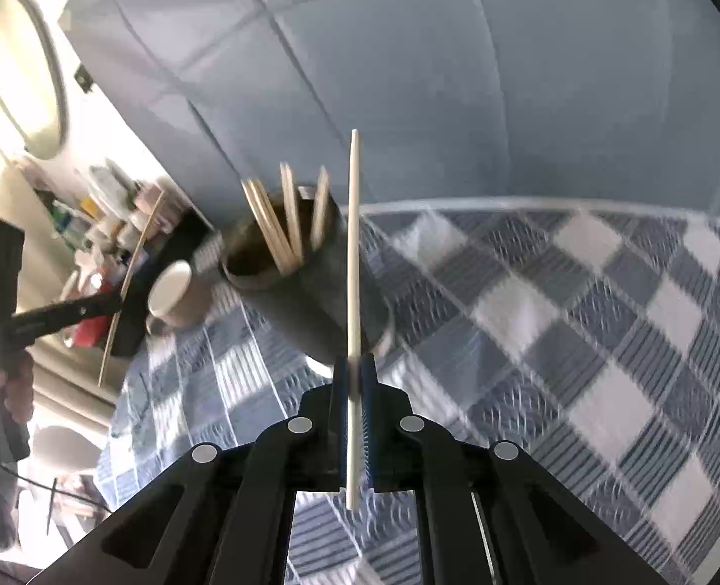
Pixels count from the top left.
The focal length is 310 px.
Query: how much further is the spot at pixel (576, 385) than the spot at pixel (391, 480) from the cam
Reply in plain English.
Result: Around 15.8 centimeters deeper.
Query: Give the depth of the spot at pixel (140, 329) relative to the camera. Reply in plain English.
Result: Depth: 47.8 centimeters.
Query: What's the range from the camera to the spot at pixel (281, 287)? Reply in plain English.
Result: 20.5 centimeters from the camera.
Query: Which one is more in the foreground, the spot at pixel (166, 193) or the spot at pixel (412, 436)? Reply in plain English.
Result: The nearer one is the spot at pixel (412, 436).
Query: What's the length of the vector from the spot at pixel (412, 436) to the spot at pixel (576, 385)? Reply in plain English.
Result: Around 24.5 centimeters, point to point.
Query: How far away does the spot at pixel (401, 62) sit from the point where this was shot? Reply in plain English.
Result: 24.6 centimeters.
